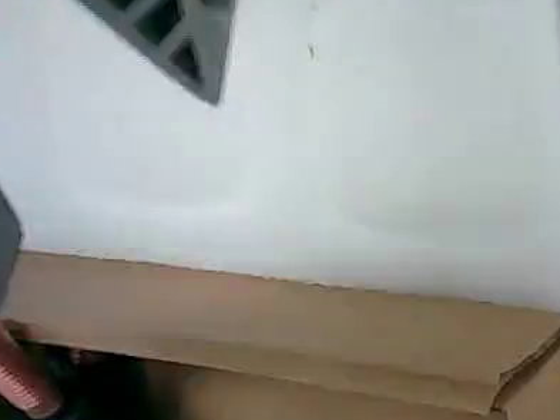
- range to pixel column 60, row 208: 23.1 centimetres.
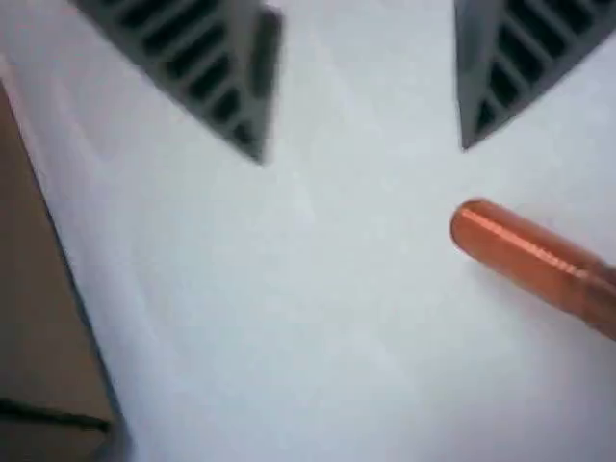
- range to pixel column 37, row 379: 14.5 centimetres.
